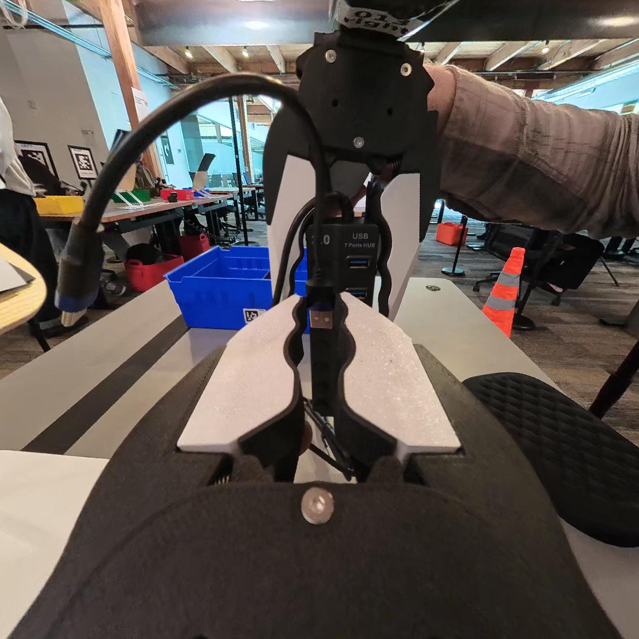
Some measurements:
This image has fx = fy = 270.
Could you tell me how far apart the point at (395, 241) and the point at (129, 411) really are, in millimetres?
351 mm
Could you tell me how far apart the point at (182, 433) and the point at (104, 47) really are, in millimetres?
7886 mm
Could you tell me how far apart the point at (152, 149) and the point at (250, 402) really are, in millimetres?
4968 mm
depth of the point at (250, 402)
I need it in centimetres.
7 cm
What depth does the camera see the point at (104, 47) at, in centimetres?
485 cm
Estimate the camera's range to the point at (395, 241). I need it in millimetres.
169 mm
